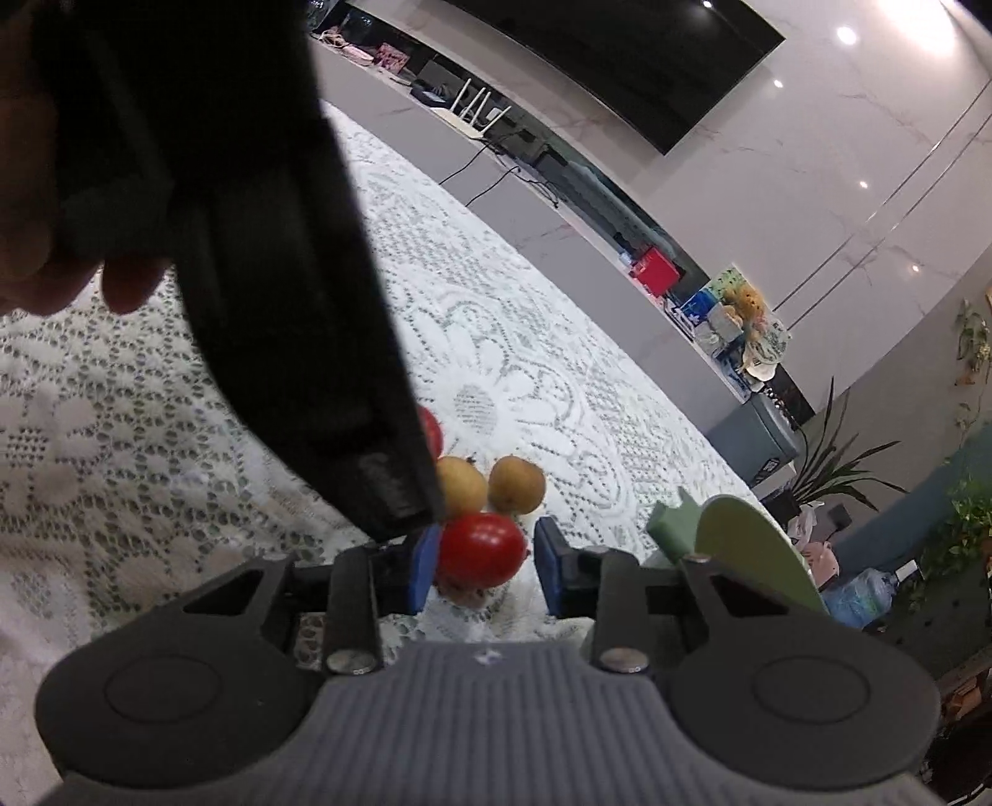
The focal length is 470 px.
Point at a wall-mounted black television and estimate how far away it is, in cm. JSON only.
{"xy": [659, 62], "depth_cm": 112.8}
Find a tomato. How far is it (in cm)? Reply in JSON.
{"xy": [483, 547], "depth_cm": 16.0}
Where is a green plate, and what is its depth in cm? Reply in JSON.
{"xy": [735, 532], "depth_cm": 20.0}
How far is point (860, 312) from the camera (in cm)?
135.3
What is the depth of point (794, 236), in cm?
133.4
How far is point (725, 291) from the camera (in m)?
1.497
